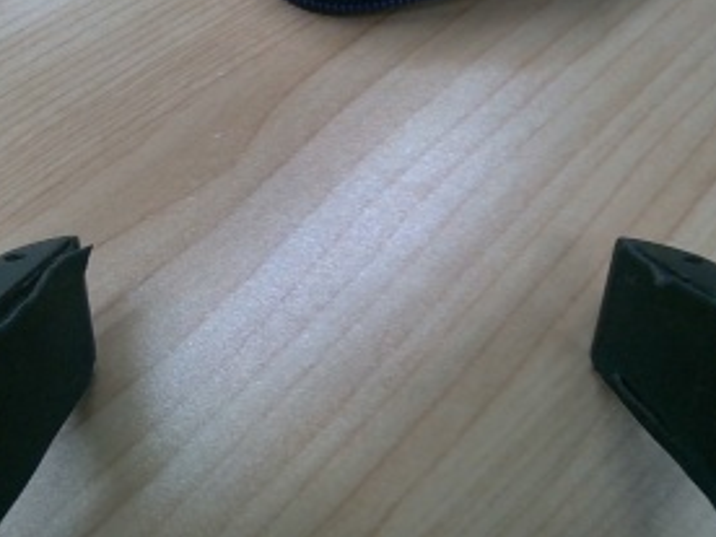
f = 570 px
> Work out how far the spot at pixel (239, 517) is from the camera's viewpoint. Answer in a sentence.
The camera sees the spot at pixel (239, 517) at a depth of 0.089 metres.
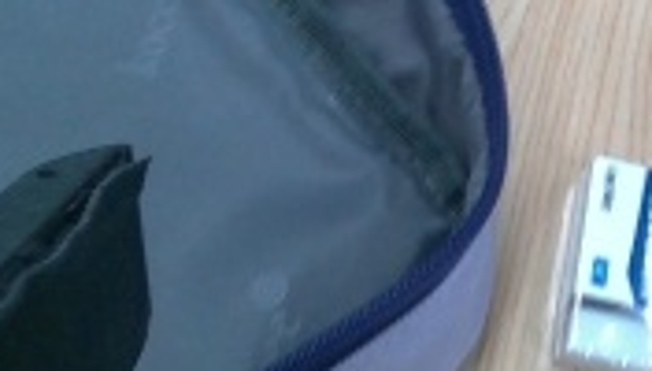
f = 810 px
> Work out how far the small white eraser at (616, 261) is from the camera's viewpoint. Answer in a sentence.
The camera sees the small white eraser at (616, 261) at a depth of 0.152 metres.
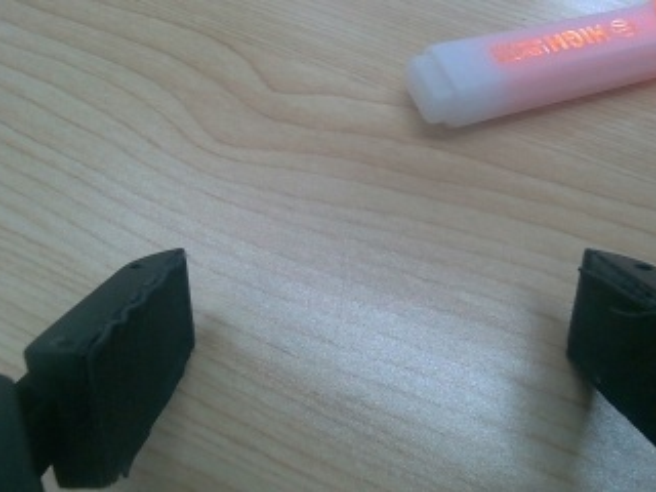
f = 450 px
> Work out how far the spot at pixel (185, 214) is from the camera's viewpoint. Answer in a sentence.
The camera sees the spot at pixel (185, 214) at a depth of 0.118 metres.
